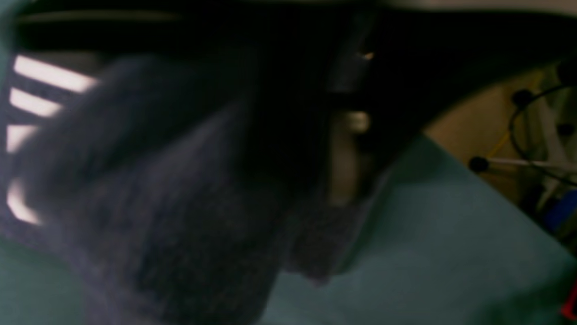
[request] Which is nearest the camera out of the spot at column 486, row 147 and the spot at column 13, row 281? Reply in plain English.
[reply] The spot at column 13, row 281, by the look of it.
[request] Give me the direct distance from the spot at column 497, row 180 to the spot at column 486, row 147. I need it in centimetres. Tell me briefly.
[reply] Approximately 15.9 cm.
[request] Say the depth of the spot at column 492, row 255. I need it in centimetres. Answer in a sentence.
[reply] It's roughly 25.1 cm from the lens.
